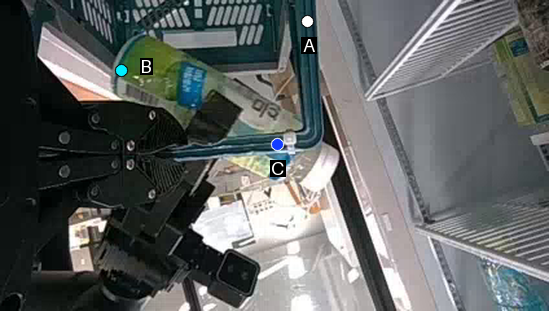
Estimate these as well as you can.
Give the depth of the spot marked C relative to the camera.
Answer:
around 8.0 inches
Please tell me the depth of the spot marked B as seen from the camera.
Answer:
around 8.0 inches
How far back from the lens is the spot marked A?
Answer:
around 7.7 inches
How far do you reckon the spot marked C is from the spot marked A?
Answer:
around 3.5 inches
